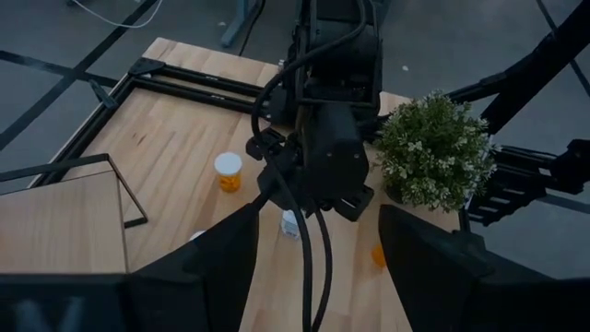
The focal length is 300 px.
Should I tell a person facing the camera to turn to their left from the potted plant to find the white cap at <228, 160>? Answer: no
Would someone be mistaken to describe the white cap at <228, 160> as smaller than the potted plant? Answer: no
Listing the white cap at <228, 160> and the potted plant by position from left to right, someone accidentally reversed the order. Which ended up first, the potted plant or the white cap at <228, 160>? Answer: the potted plant
